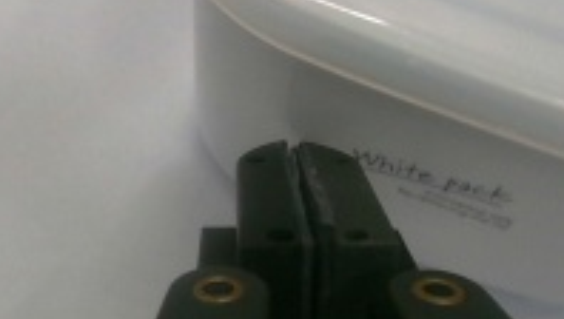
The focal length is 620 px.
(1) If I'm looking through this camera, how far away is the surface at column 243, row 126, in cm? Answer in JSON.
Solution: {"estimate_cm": 11}
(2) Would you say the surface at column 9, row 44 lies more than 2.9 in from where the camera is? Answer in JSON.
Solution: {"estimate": true}
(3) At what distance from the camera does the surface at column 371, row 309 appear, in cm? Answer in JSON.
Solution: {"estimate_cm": 8}
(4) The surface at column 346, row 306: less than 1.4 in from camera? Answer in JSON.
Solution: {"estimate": false}
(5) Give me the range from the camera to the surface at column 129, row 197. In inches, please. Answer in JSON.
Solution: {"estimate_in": 5}
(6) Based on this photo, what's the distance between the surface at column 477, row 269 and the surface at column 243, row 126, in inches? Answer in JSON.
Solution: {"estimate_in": 2}
